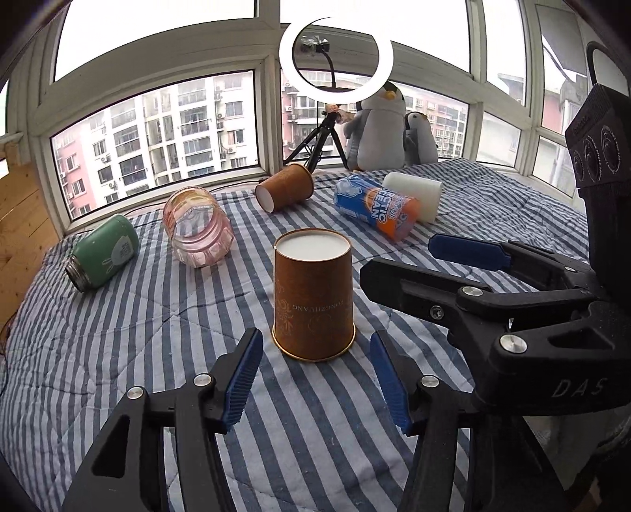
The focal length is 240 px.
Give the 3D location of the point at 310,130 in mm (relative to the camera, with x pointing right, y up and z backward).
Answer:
(-19, 410, -636)

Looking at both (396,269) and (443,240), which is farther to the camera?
(443,240)

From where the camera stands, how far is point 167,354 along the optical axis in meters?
0.184

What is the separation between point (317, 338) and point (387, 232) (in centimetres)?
21.1

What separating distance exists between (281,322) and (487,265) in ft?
0.502

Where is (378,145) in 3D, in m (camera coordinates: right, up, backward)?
(0.176, 0.346, -0.608)

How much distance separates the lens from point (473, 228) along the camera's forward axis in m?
0.378

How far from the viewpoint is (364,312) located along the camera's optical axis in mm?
229

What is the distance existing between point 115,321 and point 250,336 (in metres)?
0.228

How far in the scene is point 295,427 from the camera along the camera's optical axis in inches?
5.55

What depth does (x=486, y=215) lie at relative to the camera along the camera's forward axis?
42.7 centimetres

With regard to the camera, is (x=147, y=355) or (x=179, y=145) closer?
(x=147, y=355)

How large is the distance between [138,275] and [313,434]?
30.3 cm

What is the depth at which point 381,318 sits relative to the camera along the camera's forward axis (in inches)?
8.71

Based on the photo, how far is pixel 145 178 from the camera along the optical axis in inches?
21.04

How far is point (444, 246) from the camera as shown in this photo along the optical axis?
151mm

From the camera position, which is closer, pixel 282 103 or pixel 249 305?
pixel 249 305

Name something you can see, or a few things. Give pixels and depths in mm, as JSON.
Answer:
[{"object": "cup", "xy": [314, 299], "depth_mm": 159}]
